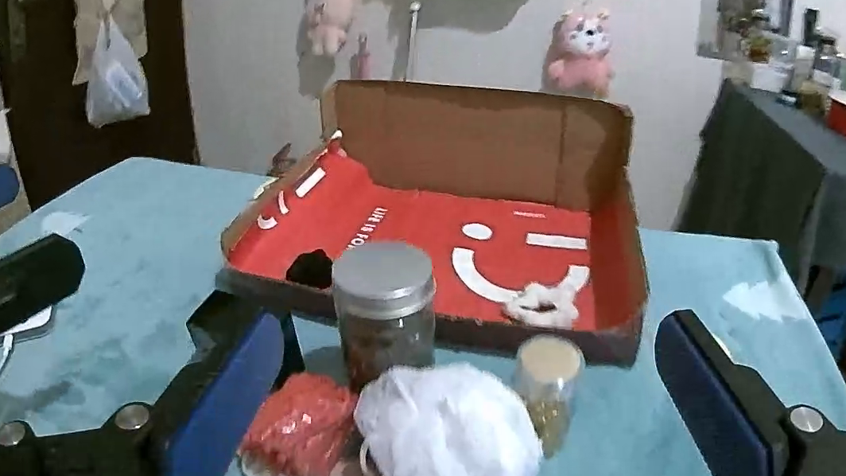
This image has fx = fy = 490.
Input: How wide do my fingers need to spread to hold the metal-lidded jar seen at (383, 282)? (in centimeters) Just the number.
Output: 5.2
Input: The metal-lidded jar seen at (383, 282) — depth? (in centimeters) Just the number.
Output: 24.8
